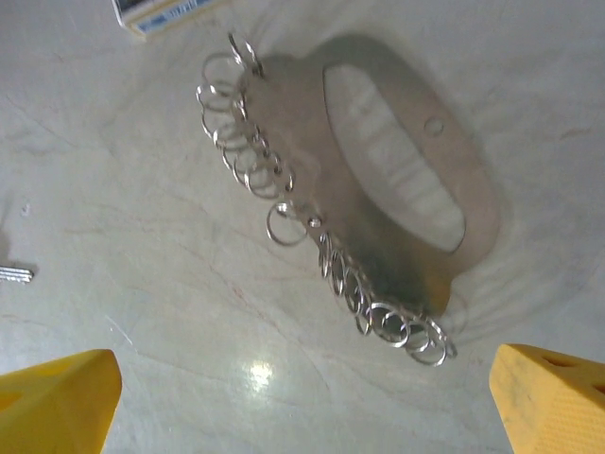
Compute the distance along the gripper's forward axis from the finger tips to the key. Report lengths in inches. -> 5.0 inches
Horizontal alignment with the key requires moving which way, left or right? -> left
